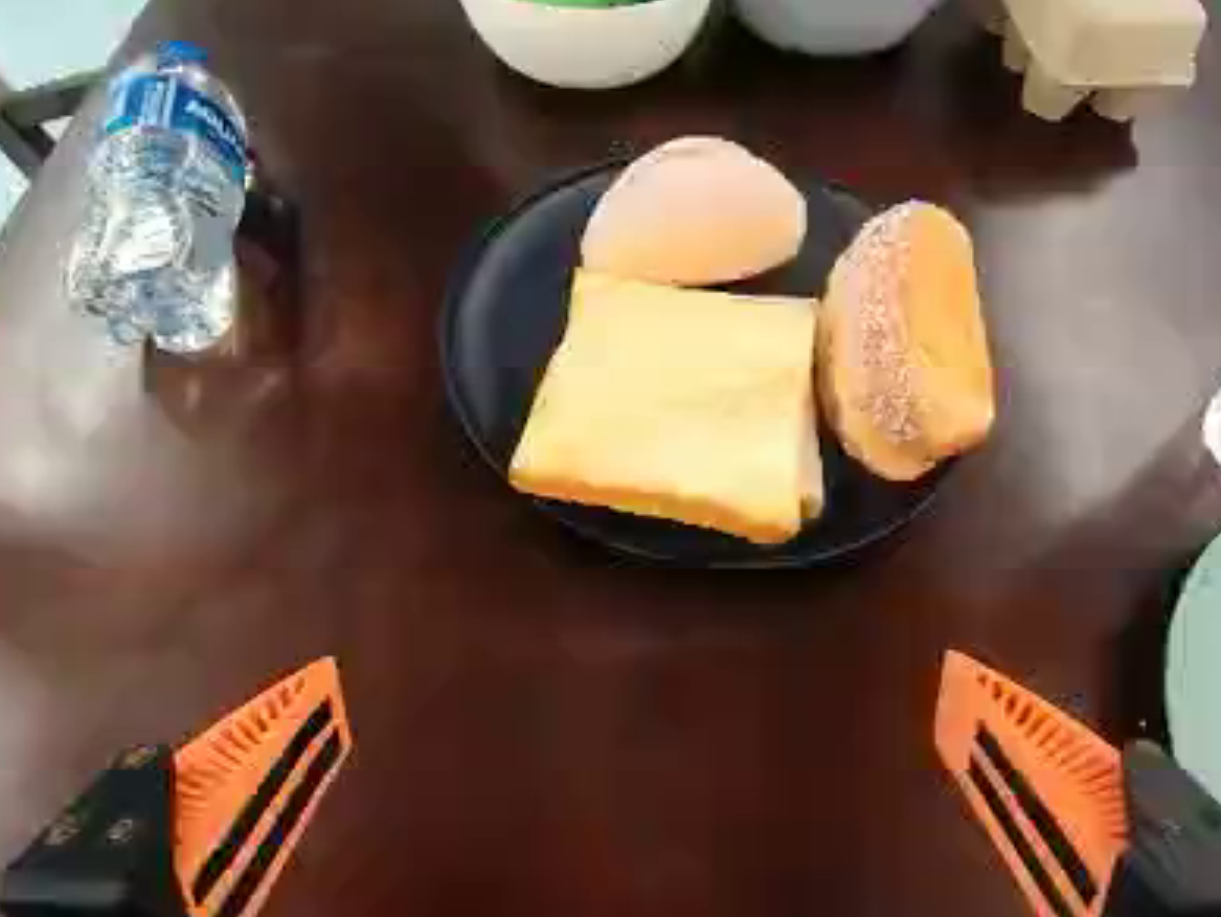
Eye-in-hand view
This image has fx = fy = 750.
Edge to edge, the sugared roll at (908, 337) spans 7.1 centimetres.
The black plate at (491, 321) appears at a camera distance of 35.7 centimetres.
As for the bread slice at (670, 387) and the small carton at (1097, 4), the farther away is the small carton.
In this image, the depth of the round bun at (695, 215) is roughly 34.5 centimetres.
From the viewpoint of this photo, the sugared roll at (908, 337) is 29.7 centimetres away.
